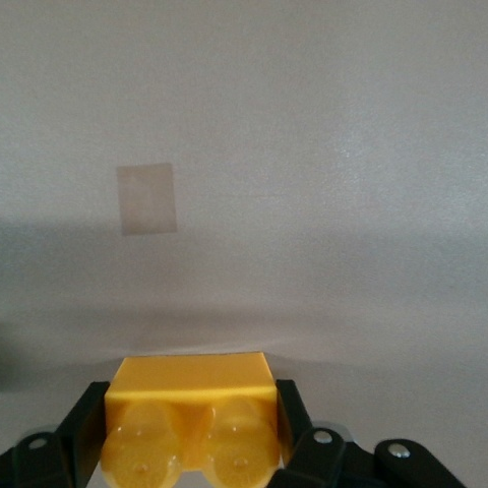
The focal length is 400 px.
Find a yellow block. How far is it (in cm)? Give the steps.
Pixel: (182, 412)
Edge pixels: (107, 420), (276, 420)
Apparent span = 276 - 107 = 169 px
True span ≈ 6.0 cm
Depth = focal length · true span / apparent span = 400 · 6.0 / 169 = 14.2 cm
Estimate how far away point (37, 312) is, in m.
0.169
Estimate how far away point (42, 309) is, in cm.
16.9
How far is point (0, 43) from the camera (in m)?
0.161
